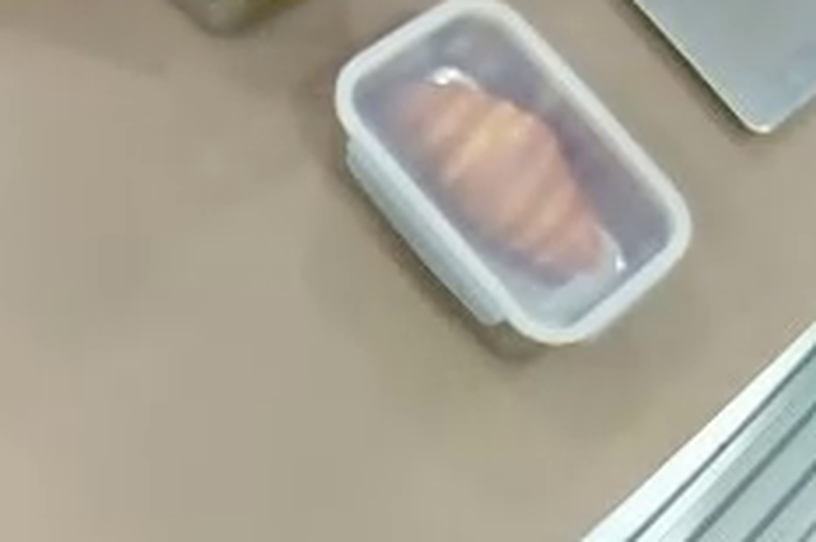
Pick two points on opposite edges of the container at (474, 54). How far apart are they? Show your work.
Physical size ~ 19.4 cm
Edge pixels: (387, 38), (624, 309)
Size in pixels = sqrt((624 - 387)**2 + (309 - 38)**2) = 360 px
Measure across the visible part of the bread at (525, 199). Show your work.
Physical size ~ 13.9 cm
Edge pixels: (428, 81), (584, 270)
Size in pixels = sqrt((584 - 428)**2 + (270 - 81)**2) = 245 px
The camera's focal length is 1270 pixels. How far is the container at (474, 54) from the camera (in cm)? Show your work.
Depth = focal length * physical size / size in pixels = 1270 * 19.4 / 360 = 68.4 cm
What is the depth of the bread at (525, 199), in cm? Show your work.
Depth = focal length * physical size / size in pixels = 1270 * 13.9 / 245 = 72.1 cm
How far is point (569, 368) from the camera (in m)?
0.69
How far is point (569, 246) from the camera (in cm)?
69.5
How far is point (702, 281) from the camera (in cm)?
72.5
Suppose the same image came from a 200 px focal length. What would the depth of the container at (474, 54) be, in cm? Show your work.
Depth = focal length * physical size / size in pixels = 200 * 19.4 / 360 = 10.8 cm
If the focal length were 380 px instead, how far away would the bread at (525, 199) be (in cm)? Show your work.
Depth = focal length * physical size / size in pixels = 380 * 13.9 / 245 = 21.6 cm
